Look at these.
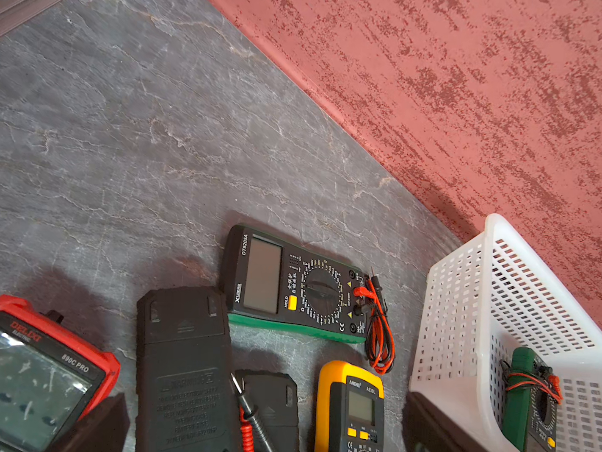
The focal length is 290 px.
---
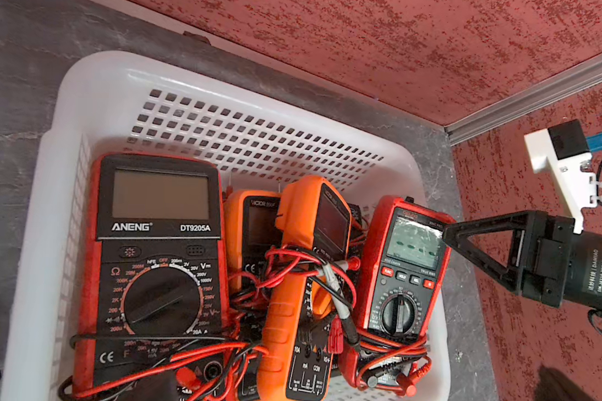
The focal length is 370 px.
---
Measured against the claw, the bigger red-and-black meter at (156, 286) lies left.
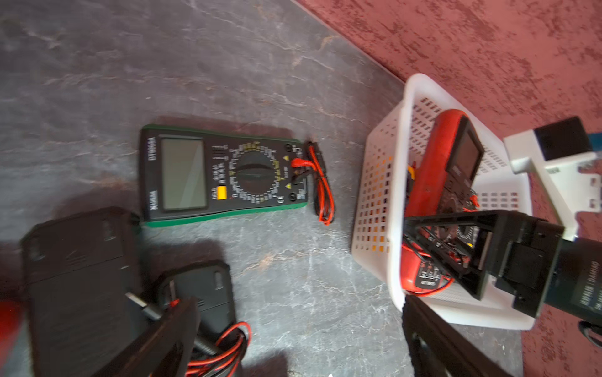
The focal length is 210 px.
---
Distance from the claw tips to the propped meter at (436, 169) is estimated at 20.3 cm.
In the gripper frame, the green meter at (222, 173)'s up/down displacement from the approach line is 0.4 cm up.
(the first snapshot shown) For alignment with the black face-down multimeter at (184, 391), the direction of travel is left.
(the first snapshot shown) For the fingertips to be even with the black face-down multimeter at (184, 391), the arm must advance 6.4 cm.
